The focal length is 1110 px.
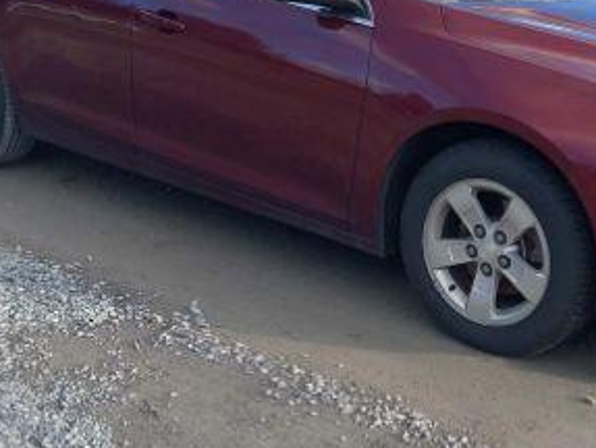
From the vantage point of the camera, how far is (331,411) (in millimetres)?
3436

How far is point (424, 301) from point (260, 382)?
0.71 meters

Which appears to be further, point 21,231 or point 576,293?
point 21,231

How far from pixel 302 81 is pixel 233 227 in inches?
43.3

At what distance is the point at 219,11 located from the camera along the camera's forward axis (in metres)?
4.37

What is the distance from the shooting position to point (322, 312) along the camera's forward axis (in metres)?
4.15

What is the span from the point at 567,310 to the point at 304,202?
3.78ft

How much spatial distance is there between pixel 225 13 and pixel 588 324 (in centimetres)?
184

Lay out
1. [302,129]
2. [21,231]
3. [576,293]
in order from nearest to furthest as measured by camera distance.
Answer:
[576,293]
[302,129]
[21,231]

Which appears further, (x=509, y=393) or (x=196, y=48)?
(x=196, y=48)

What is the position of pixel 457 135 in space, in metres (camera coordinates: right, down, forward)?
(0.55, -0.30, 3.77)

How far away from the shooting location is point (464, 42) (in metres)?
3.71

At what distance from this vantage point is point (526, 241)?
364 centimetres

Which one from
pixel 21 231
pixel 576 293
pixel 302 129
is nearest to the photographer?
pixel 576 293

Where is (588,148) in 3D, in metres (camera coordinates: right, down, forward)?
(0.90, -0.23, 3.36)

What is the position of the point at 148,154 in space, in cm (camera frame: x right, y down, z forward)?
(-63, -30, 482)

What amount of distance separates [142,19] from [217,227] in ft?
3.20

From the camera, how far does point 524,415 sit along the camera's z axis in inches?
134

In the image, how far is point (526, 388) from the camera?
356cm

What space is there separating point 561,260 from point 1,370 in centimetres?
181

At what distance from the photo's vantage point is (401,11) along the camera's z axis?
388 cm

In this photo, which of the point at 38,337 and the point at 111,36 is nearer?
the point at 38,337

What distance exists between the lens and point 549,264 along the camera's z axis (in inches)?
139
